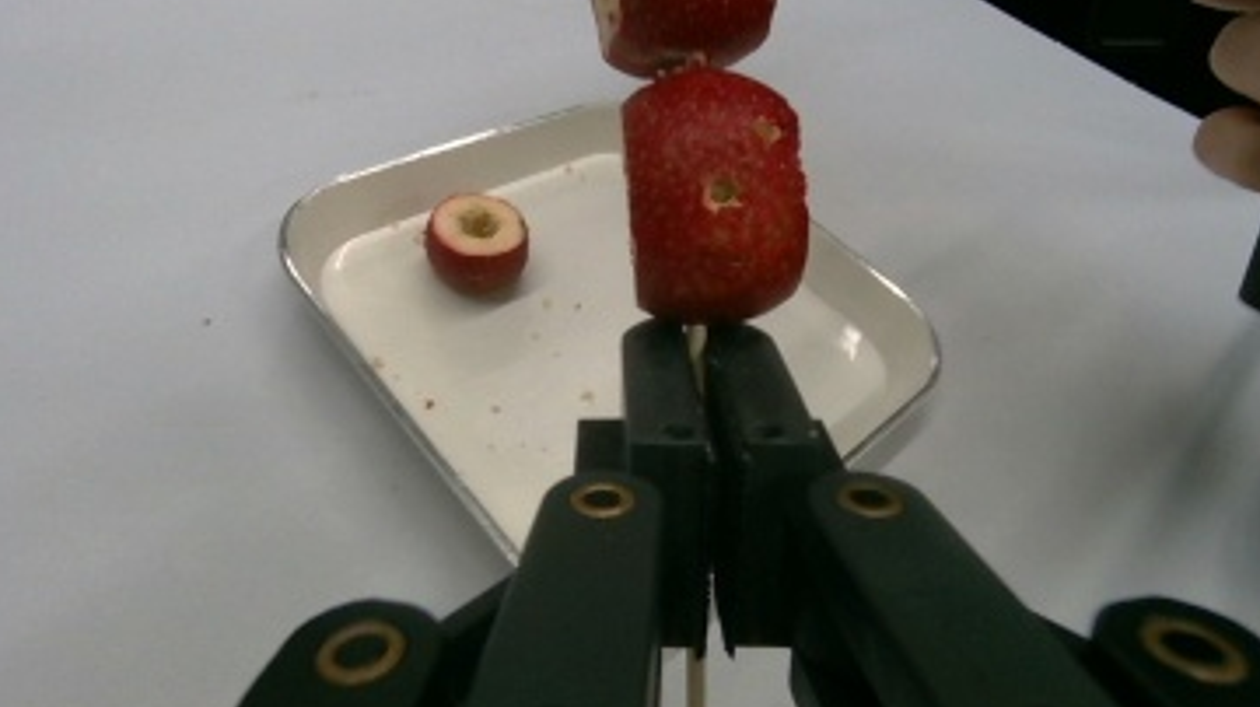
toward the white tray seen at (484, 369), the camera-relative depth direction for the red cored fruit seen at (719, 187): farther
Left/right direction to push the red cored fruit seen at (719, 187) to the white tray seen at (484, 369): left.
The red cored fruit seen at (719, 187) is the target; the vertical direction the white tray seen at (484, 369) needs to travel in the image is up.
